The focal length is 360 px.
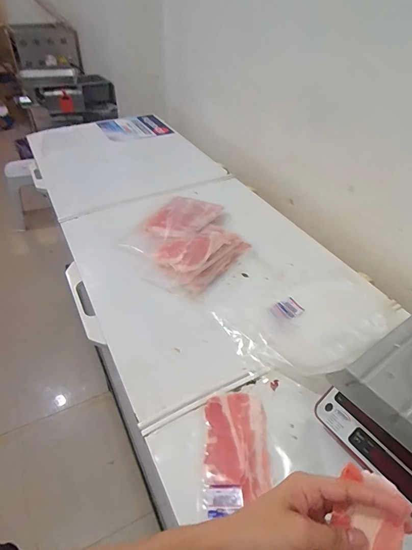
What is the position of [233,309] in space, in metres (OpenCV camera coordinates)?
(0.063, 0.080, 0.825)

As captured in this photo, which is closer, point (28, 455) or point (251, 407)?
point (251, 407)

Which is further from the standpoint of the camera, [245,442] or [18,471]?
[18,471]

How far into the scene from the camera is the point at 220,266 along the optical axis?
0.94 meters

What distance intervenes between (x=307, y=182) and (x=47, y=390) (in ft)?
5.96

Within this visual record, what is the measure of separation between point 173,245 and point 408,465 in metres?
0.69

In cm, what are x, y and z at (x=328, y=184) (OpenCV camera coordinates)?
(39.0, -28.7, 113.1)

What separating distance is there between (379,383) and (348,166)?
68.2 centimetres

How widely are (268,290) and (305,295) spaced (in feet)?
0.29

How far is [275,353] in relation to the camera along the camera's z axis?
698 millimetres

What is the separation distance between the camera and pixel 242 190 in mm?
1243

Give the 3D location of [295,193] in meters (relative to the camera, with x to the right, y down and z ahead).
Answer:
(0.312, -0.285, 1.238)

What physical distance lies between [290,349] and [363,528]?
1.365ft

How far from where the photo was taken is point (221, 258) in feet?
3.10

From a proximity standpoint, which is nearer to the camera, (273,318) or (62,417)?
(273,318)

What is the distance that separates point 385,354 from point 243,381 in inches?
10.25

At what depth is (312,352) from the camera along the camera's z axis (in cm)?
74.1

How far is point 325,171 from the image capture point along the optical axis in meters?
1.13

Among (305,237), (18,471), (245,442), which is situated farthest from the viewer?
(18,471)

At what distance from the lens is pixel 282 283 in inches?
35.68

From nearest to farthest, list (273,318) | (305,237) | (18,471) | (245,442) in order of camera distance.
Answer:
(245,442) → (273,318) → (305,237) → (18,471)

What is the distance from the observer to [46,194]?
136.0 centimetres

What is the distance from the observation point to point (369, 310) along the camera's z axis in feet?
2.74
